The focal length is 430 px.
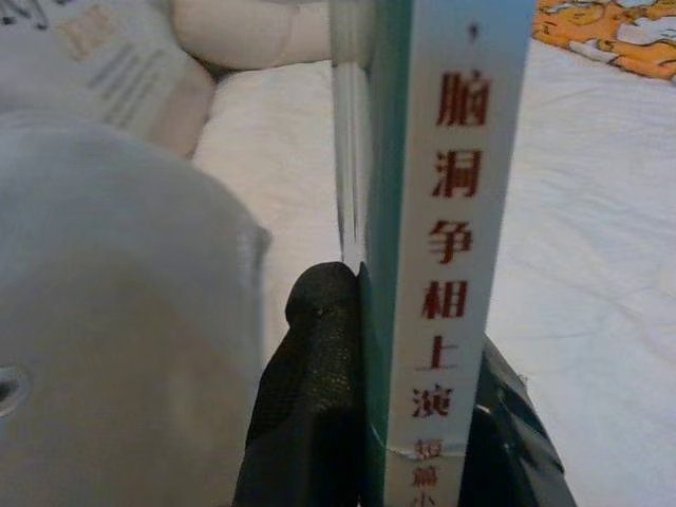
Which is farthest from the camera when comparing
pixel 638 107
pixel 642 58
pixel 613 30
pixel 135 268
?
pixel 613 30

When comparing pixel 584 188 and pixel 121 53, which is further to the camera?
pixel 121 53

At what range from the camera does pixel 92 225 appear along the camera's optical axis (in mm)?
236

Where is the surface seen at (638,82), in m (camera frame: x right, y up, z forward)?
(0.473, 0.275, 0.685)

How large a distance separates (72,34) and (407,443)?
2.141 feet

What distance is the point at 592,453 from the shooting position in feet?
0.893

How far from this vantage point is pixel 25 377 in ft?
0.548

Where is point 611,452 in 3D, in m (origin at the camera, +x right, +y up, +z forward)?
(0.170, -0.124, 0.272)

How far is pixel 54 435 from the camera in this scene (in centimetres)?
16.1

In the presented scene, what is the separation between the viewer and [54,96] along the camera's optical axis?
46.0 cm

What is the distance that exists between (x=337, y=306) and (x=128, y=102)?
65.6cm

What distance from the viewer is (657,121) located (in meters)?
0.583

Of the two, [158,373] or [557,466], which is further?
[158,373]

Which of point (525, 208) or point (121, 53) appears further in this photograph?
point (121, 53)

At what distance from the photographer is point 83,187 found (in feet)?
0.838

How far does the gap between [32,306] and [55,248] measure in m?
0.037

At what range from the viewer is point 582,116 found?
0.627m

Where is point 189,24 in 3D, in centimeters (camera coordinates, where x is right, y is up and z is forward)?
(-33.2, 50.4, 94.0)

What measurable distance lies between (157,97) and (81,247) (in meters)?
0.585

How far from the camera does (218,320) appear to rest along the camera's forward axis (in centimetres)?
26.8

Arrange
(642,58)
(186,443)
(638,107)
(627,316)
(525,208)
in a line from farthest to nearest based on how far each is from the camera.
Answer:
(642,58)
(638,107)
(525,208)
(627,316)
(186,443)

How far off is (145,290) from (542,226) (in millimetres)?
385

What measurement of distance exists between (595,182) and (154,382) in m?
0.504
